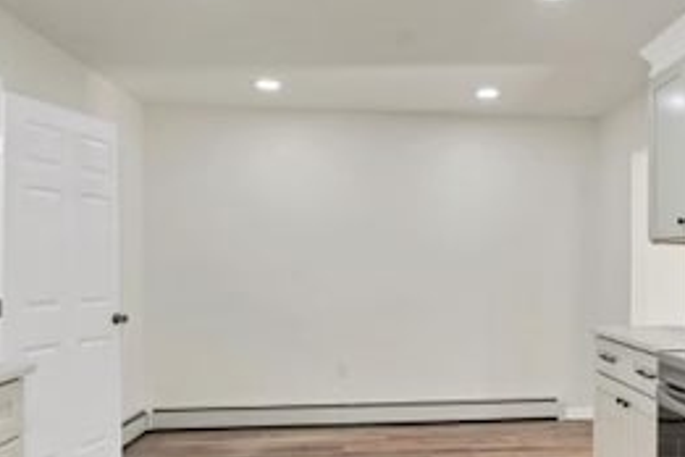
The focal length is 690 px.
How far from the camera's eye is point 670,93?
130 inches

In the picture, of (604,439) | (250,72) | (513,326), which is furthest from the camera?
(513,326)

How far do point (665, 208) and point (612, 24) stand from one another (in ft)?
3.13

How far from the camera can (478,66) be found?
4.14 meters

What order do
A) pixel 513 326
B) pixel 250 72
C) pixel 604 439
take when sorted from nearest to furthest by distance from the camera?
pixel 604 439 < pixel 250 72 < pixel 513 326

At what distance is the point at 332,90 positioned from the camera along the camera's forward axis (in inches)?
192

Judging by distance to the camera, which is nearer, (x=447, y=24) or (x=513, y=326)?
(x=447, y=24)

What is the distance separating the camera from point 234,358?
5.42 m

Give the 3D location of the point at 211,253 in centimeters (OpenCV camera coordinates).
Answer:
(-93, 21, 548)

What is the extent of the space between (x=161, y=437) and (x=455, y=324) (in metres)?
2.30

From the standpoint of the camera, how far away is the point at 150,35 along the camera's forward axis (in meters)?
3.89

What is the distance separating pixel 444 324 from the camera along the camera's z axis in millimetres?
5380

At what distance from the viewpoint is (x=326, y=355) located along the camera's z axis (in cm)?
540

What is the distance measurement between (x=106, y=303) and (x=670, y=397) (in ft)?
10.3

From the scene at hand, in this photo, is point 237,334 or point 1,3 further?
point 237,334

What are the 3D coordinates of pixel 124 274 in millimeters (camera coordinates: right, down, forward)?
(-1430, 334, 5076)

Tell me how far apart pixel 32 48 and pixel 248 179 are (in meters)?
1.88

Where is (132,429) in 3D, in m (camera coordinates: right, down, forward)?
(-1.39, 1.40, 5.03)

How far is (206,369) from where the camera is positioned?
17.8 ft

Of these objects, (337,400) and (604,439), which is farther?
(337,400)

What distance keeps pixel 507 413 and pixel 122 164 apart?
3.35 meters

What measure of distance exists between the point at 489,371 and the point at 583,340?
0.80 metres

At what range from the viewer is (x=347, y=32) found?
3643mm
